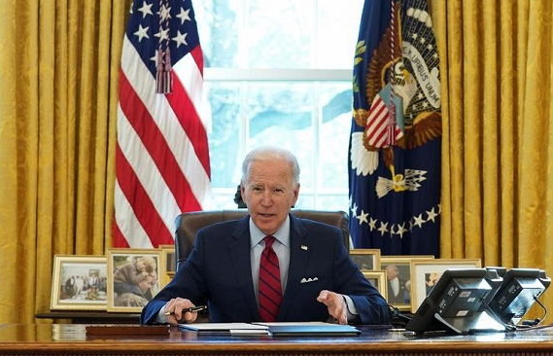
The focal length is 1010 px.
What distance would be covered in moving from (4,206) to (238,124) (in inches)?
55.7

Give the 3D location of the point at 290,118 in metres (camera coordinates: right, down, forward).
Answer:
(0.08, -0.35, 5.95)

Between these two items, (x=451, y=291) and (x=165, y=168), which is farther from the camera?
(x=165, y=168)

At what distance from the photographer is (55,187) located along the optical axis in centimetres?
554

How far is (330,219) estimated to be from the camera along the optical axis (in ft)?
14.3

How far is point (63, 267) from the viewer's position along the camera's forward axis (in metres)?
5.33

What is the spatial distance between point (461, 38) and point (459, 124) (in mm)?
483

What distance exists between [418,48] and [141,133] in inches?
63.3

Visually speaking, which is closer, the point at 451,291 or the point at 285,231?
the point at 451,291

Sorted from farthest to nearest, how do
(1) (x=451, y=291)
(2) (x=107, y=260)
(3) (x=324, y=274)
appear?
(2) (x=107, y=260) → (3) (x=324, y=274) → (1) (x=451, y=291)

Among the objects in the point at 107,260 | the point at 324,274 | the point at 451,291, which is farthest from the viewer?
the point at 107,260

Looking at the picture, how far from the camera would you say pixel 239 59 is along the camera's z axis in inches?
234

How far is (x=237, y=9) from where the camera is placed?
5949 mm

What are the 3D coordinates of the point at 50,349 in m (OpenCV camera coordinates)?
(-0.65, 0.49, 2.90)

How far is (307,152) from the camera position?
595 cm

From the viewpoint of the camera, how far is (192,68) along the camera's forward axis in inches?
222

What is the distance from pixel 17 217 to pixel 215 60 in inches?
57.1

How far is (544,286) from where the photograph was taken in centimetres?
363

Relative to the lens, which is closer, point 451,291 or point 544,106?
point 451,291

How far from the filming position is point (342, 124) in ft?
19.6

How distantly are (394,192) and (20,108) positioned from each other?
82.5 inches

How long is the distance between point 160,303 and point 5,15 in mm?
2422

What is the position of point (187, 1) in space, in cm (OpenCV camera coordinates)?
(-50, -99, 567)
